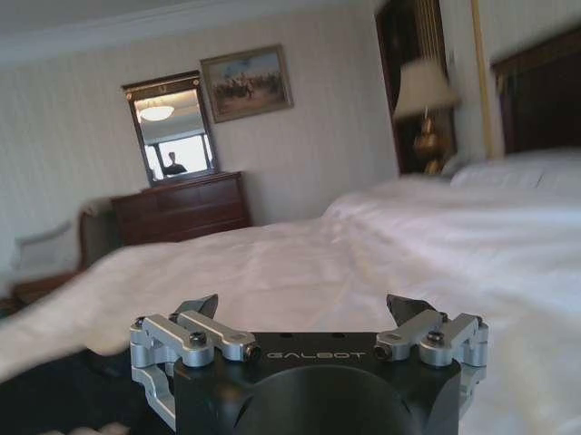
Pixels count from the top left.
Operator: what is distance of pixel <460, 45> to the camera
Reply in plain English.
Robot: Somewhere near 7.1 feet.
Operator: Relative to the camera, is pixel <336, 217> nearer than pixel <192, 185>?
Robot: yep
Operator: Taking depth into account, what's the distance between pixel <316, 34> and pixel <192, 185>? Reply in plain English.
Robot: It comes to 6.2 feet.
